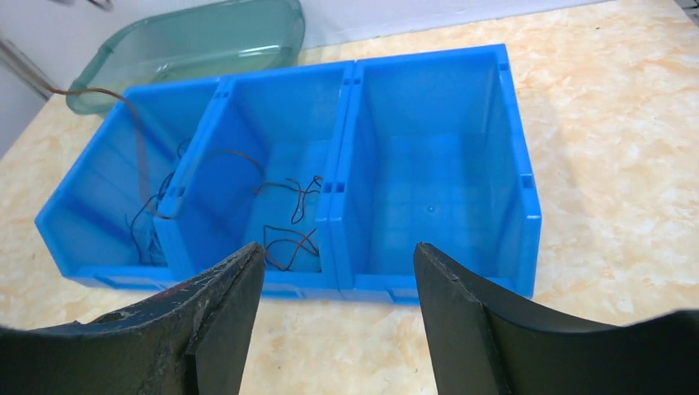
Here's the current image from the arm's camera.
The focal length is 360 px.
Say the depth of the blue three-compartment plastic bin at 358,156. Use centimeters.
The depth at the blue three-compartment plastic bin is 33.2 centimetres.
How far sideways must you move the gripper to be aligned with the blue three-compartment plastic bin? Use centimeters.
Lining my fingers up with the blue three-compartment plastic bin takes a sideways move of 1.2 centimetres right.
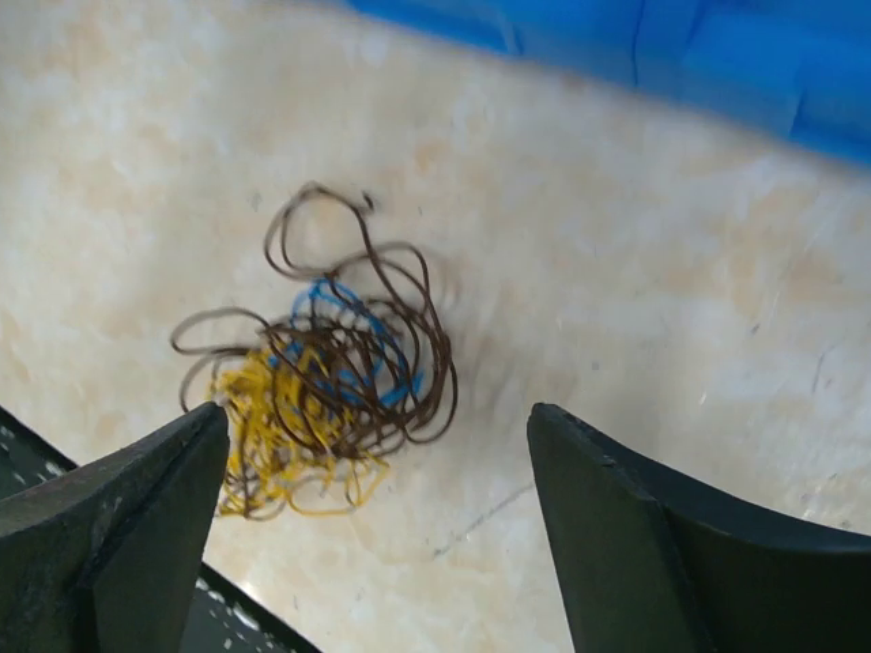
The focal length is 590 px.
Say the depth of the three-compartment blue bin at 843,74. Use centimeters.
The depth at the three-compartment blue bin is 13.4 centimetres.
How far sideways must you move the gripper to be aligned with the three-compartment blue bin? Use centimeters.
Lining my fingers up with the three-compartment blue bin takes a sideways move of 10.7 centimetres right.
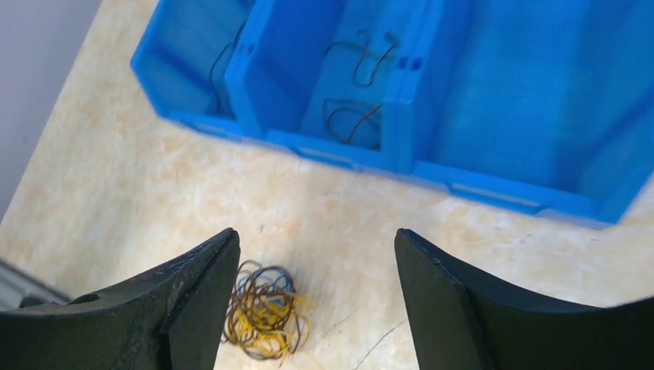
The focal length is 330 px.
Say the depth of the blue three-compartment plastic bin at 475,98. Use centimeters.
The depth at the blue three-compartment plastic bin is 32.3 centimetres.
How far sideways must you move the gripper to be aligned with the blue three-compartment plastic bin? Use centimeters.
Lining my fingers up with the blue three-compartment plastic bin takes a sideways move of 14.9 centimetres right.
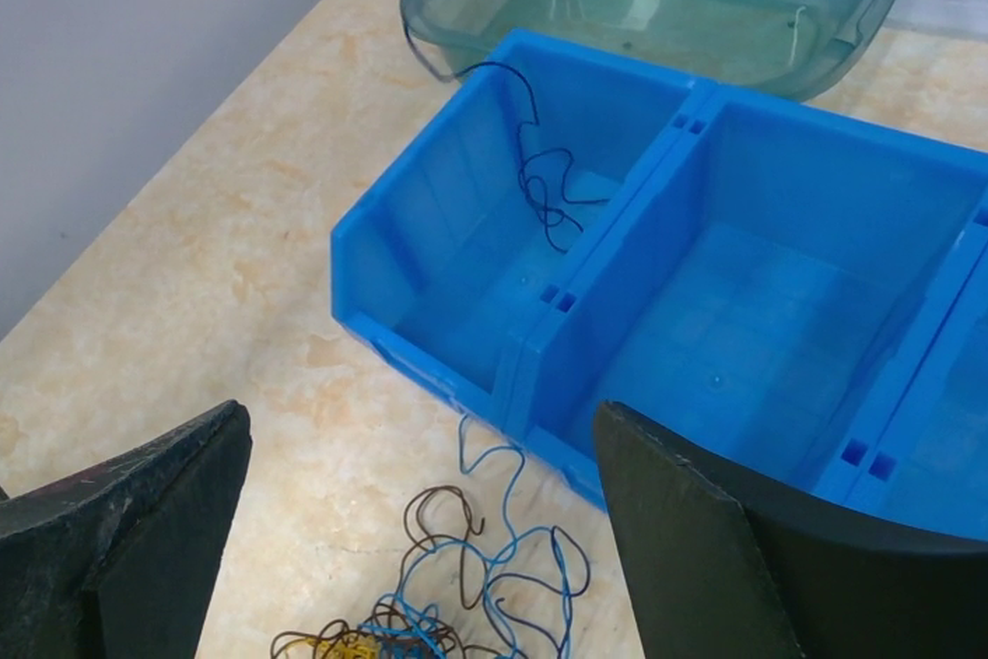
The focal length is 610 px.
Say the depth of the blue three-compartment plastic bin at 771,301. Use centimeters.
The depth at the blue three-compartment plastic bin at 771,301 is 39.8 centimetres.
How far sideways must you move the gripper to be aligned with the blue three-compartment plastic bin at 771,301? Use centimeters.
Lining my fingers up with the blue three-compartment plastic bin at 771,301 takes a sideways move of 22.4 centimetres right.
